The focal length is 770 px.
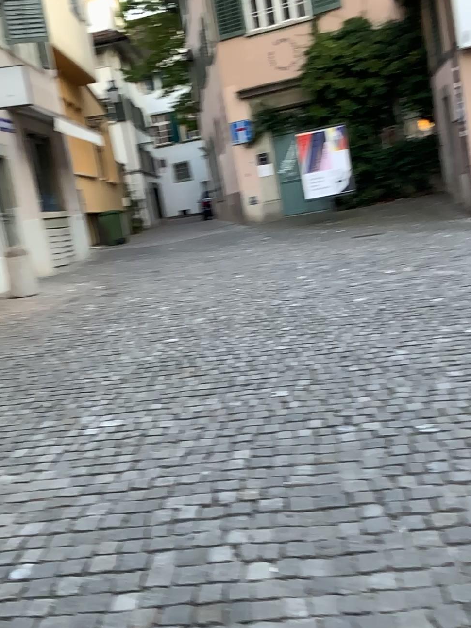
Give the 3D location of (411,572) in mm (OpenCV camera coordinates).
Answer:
(537, 793, 2394)

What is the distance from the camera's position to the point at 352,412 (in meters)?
3.95

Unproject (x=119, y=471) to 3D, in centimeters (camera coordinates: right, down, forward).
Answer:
(-53, 72, 355)

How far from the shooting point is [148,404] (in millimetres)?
4569

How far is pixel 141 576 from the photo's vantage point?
8.50ft

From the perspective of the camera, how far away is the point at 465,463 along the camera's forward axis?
312cm

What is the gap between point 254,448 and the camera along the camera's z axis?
3634mm

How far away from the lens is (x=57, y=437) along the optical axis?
13.6 ft

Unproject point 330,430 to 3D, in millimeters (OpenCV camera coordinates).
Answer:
(456, 561, 3733)

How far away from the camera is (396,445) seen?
3.43m

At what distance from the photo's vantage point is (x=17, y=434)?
4.29m

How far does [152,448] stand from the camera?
3806 mm
